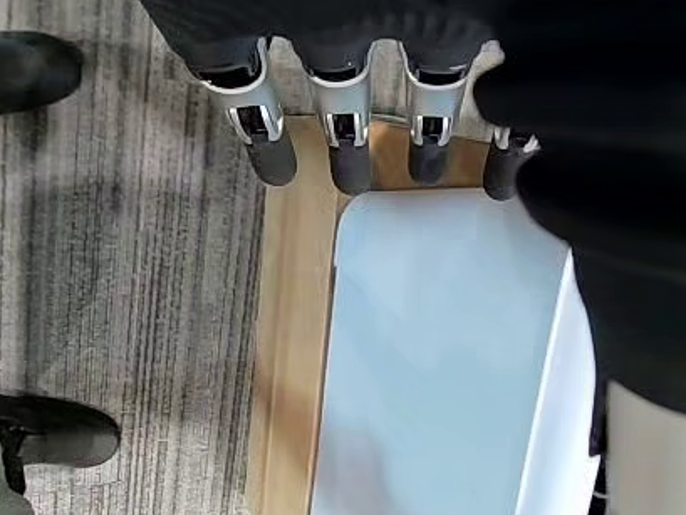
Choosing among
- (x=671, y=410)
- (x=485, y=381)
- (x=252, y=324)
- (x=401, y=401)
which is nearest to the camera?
(x=671, y=410)

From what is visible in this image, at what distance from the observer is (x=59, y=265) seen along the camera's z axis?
1.850 ft

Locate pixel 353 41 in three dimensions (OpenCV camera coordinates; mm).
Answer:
(2, -35, 88)

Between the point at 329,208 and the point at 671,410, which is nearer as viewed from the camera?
the point at 671,410

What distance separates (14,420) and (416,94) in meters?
0.55

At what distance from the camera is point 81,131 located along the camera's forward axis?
1.826 feet

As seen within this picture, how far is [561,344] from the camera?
0.650ft

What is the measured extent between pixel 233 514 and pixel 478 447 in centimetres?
49.4

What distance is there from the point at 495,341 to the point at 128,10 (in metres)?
0.49

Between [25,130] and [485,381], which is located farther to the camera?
[25,130]

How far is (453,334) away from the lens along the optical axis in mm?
323

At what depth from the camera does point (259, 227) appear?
633 millimetres

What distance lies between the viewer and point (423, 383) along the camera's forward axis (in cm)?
34.8

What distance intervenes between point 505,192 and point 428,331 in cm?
18.9

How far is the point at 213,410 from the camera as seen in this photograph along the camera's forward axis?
2.106ft

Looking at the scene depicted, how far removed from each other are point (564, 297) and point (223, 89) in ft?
0.47

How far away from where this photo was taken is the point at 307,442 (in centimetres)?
50.8

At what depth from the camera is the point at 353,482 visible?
1.383 ft

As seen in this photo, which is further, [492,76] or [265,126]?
[265,126]

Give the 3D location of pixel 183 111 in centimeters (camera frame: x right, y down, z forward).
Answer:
(-16.8, -15.4, 58.8)

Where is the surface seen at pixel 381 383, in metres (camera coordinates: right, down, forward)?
(0.030, 0.097, 0.394)

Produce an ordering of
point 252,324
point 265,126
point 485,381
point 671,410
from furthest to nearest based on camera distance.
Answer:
point 252,324, point 485,381, point 265,126, point 671,410

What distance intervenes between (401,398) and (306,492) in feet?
0.65
